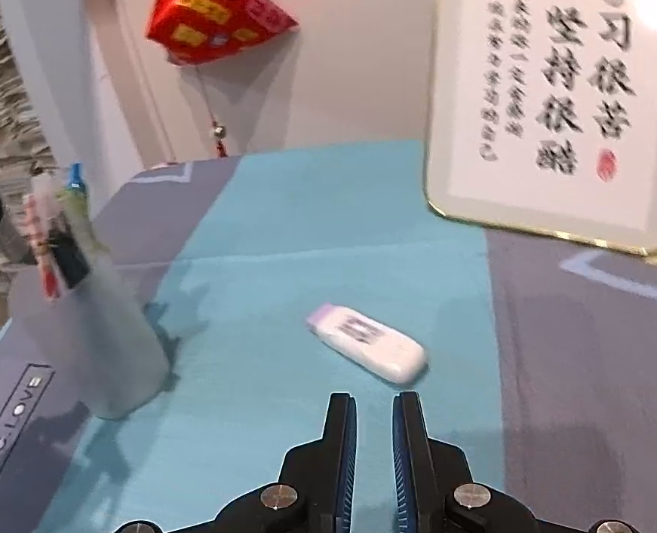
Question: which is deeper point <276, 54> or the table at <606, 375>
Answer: Farther: point <276, 54>

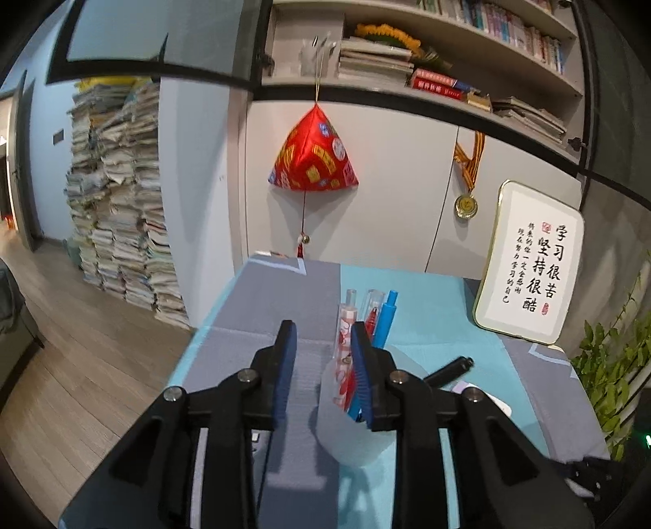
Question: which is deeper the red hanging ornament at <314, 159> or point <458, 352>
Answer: Farther: the red hanging ornament at <314, 159>

